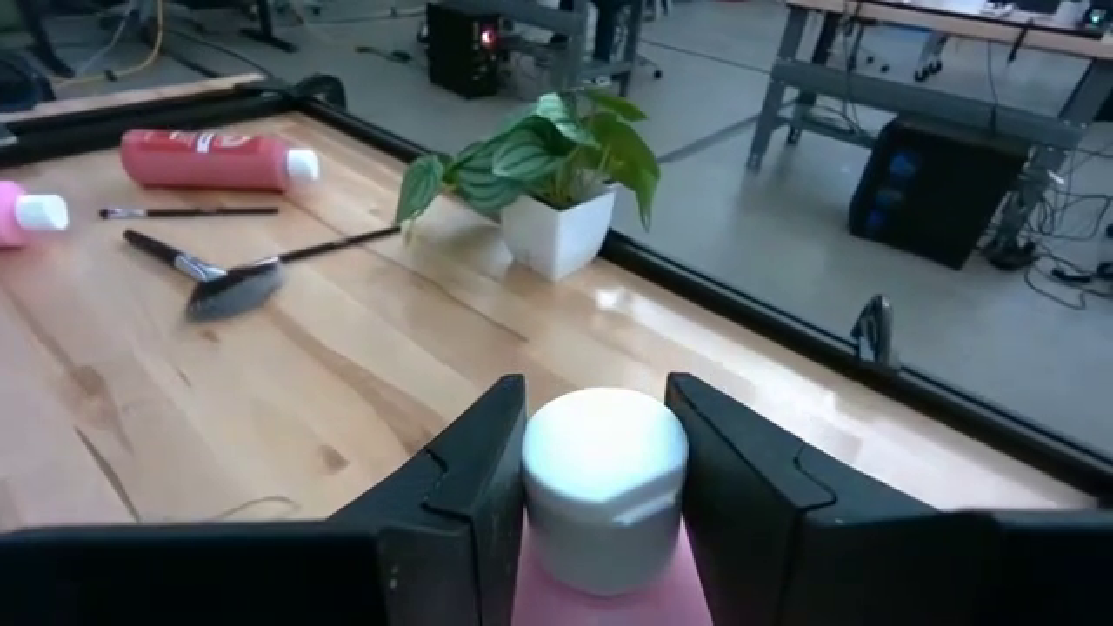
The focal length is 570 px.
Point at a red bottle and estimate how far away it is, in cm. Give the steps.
Location: (171, 157)
Opposite edges: (218, 189), (221, 135)
Size in pixels = sqrt((221 - 218)^2 + (189 - 135)^2) = 54 px
True size ≈ 4.9 cm
Distance from the camera = focal length * true size / size in pixels = 570 * 4.9 / 54 = 51.7 cm
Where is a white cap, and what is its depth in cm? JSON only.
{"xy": [40, 209], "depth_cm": 42.3}
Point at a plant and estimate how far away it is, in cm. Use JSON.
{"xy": [569, 146], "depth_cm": 37.8}
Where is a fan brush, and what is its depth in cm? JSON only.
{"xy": [226, 296], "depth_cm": 38.6}
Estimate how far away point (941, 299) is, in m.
2.13
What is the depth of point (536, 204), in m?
0.41
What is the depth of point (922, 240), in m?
2.36
